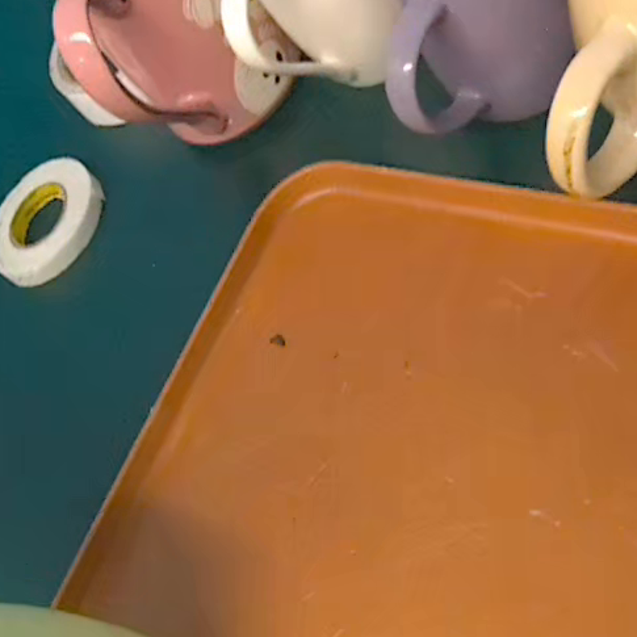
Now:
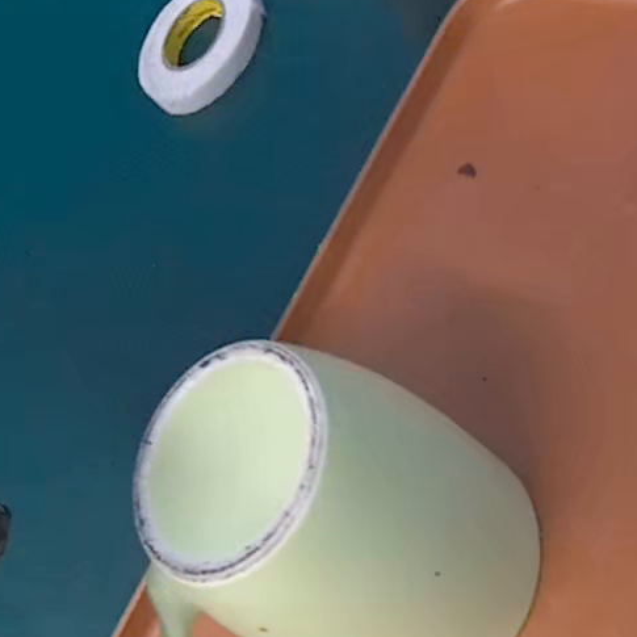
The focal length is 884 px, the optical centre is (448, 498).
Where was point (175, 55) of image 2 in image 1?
[21, 234]
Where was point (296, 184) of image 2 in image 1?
[131, 352]
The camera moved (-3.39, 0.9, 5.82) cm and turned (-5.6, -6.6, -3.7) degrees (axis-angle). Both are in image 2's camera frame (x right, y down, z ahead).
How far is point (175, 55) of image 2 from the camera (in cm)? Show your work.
In image 1: (21, 234)
Lens distortion: small, but non-square pixels can throw off triangulation
Depth ≈ 45.9 cm
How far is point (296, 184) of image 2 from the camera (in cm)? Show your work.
In image 1: (131, 352)
Lens distortion: small, but non-square pixels can throw off triangulation
Depth ≈ 39.0 cm
